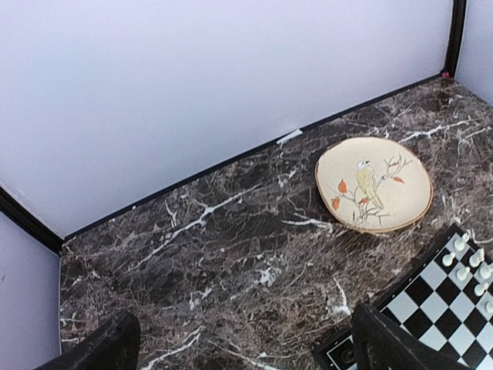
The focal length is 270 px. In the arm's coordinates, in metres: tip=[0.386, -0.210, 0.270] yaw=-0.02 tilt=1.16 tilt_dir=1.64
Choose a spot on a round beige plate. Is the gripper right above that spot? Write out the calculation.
Round beige plate: pixel (373, 184)
Where the gripper would land: (288, 363)
Offset right in the image ≈ 0.170 m
Offset up in the image ≈ 0.247 m
Image right, in the arm's axes = (cos(yaw), sin(yaw)) = (cos(-0.02), sin(-0.02)) = (1.000, -0.020)
Image up, in the arm's axes = (-sin(yaw), cos(yaw)) = (0.020, 1.000)
Move = offset right · image right + offset up · image up = 0.170 · (1.000, -0.020) + 0.247 · (0.020, 1.000) = (0.175, 0.244) m
New position = tip + move = (0.386, -0.210) + (0.175, 0.244) = (0.561, 0.034) m
Length of the move = √(0.175² + 0.244²) = 0.300 m
Lined up (within 0.02 m)? 0.300 ≥ 0.02, so no
